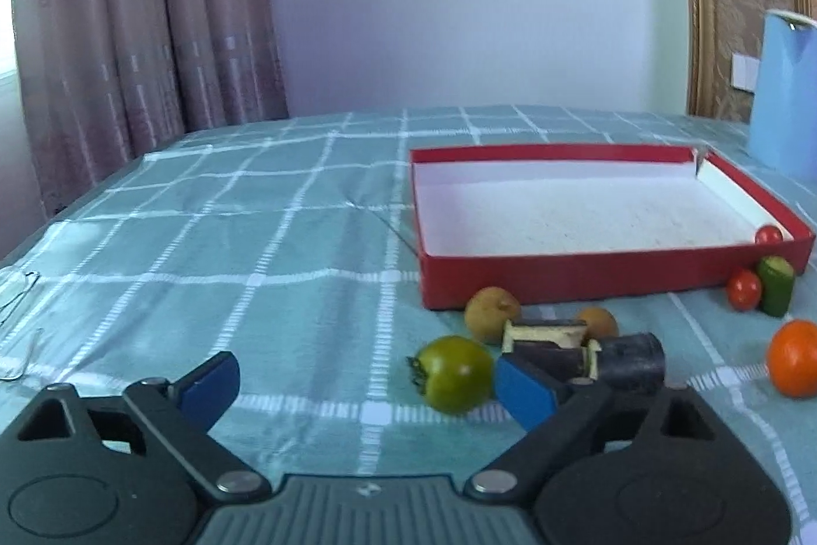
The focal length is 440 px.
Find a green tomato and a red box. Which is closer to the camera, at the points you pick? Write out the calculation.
Green tomato: at (453, 381), depth ≈ 16.2 cm
Red box: at (614, 273), depth ≈ 21.2 cm
Comparison: 16.2 < 21.2
Answer: green tomato
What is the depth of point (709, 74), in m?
0.763
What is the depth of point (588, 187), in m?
0.352
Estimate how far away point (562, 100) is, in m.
1.067
